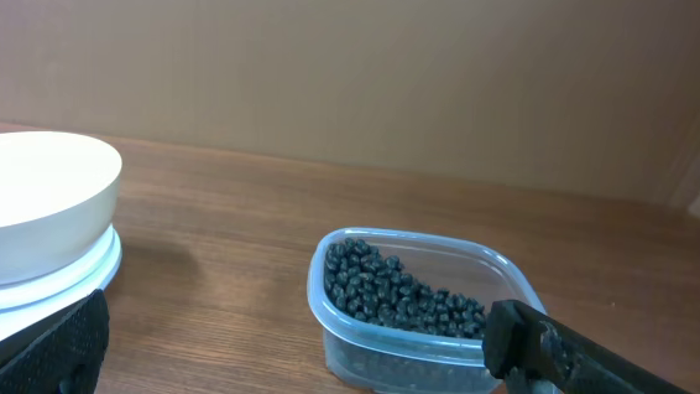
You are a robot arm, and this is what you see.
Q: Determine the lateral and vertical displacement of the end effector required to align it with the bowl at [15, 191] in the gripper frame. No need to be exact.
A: 11 inches left and 4 inches down
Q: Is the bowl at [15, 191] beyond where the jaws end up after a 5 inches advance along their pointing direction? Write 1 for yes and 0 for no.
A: 1
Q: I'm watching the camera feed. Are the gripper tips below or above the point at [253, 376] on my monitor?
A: above
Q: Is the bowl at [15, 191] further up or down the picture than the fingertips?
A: up
